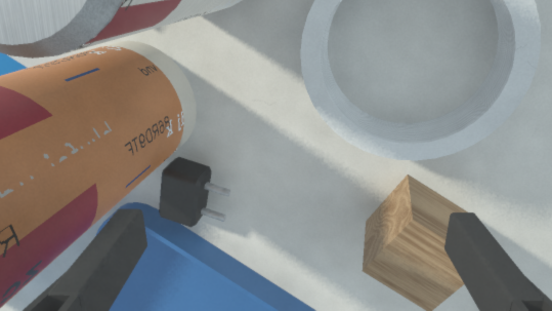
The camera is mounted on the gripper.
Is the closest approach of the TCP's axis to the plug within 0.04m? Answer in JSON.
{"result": false}
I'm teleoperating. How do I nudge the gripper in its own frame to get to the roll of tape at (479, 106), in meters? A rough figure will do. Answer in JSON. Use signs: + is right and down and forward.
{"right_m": 0.08, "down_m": -0.03, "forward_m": 0.05}
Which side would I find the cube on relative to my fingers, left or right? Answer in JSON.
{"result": "right"}
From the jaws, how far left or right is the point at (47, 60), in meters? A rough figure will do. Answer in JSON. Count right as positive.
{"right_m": -0.15}
